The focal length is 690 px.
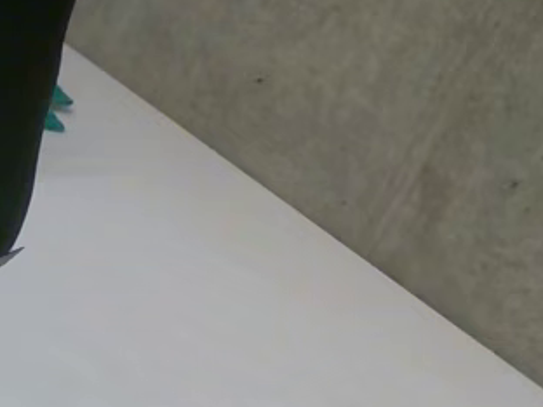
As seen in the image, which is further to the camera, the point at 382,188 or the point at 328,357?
the point at 382,188

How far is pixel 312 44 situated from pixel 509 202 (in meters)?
0.274

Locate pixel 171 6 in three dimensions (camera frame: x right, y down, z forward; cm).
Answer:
(-11.7, -23.7, 85.1)

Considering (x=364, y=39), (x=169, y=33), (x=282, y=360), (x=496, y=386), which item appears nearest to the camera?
(x=282, y=360)

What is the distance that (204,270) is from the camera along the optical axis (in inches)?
21.54

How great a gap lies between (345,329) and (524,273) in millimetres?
201

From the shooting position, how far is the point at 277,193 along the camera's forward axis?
785 millimetres

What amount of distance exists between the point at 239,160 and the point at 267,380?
39.8 centimetres

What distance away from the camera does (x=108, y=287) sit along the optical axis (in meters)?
0.472

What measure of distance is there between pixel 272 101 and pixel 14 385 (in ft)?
1.591

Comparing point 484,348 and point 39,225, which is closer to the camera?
point 39,225

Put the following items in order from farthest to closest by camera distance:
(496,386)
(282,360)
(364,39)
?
(364,39), (496,386), (282,360)

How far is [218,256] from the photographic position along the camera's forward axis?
0.580m

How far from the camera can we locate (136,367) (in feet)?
1.344

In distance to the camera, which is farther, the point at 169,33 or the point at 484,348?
the point at 169,33

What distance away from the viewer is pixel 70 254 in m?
0.488

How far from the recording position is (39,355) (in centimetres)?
38.7

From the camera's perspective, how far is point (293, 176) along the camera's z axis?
77.3 cm

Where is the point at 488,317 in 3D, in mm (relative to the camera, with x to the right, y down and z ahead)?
(215, 114, 660)

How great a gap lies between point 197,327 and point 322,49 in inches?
15.01

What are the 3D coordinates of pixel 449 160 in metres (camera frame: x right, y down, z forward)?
(0.178, -0.043, 0.670)

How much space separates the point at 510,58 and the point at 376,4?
6.07 inches

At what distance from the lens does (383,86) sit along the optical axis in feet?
2.309
